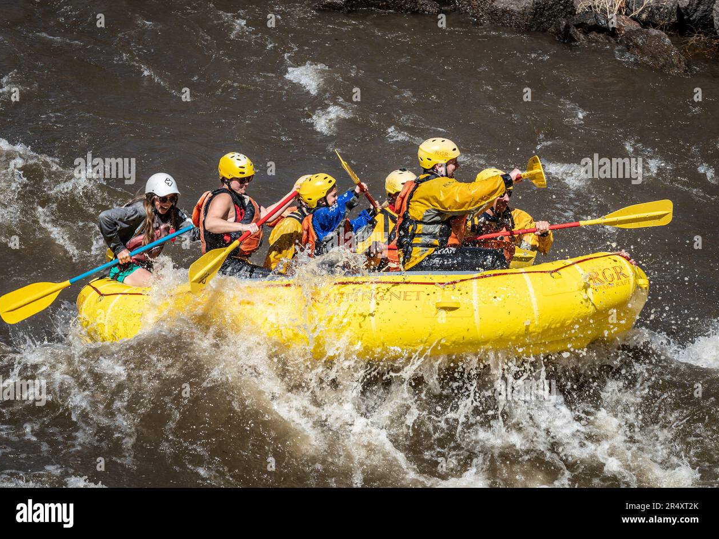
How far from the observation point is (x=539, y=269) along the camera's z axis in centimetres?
612

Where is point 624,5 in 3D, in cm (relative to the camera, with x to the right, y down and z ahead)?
(440, -438, 1286)

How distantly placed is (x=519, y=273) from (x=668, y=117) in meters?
6.48

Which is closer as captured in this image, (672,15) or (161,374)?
(161,374)

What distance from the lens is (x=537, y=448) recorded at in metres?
6.09

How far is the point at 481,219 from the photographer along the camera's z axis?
7.26 metres

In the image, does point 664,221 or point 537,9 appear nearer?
point 664,221

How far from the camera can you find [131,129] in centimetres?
1072

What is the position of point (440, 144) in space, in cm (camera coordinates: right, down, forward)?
(67, -104, 642)

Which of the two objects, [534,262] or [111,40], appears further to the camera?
[111,40]

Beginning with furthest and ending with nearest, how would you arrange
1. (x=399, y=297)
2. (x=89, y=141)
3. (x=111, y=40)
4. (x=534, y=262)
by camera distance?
(x=111, y=40), (x=89, y=141), (x=534, y=262), (x=399, y=297)

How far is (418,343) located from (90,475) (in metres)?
2.62

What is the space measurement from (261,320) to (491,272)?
1.88 meters

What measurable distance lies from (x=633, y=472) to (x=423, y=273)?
7.21 feet

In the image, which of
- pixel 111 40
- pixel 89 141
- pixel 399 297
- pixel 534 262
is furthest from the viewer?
pixel 111 40

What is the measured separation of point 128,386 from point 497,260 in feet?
10.6

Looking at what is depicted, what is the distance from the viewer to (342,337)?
6117mm

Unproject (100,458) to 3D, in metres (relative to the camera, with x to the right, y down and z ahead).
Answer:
(-1.94, 1.42, 5.79)

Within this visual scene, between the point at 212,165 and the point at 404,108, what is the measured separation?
10.2ft

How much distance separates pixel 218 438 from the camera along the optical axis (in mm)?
6055

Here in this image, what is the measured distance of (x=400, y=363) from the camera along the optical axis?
20.3 ft

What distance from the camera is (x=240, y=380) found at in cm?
638

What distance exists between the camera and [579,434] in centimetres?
620
